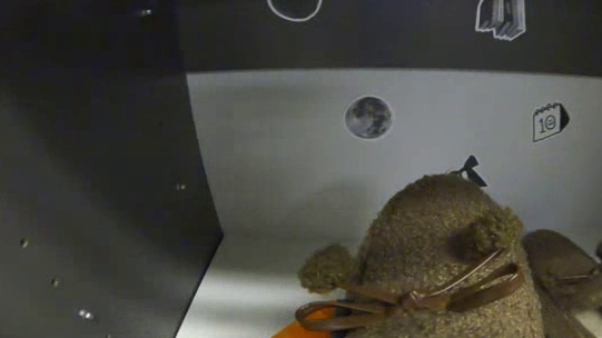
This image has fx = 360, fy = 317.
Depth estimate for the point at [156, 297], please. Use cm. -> 25.0
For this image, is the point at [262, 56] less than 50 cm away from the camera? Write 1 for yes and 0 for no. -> 1
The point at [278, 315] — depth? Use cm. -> 29.5
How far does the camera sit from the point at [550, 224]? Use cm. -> 33.4
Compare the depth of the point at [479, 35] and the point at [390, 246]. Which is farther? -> point at [479, 35]
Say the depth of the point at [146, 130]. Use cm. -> 24.7
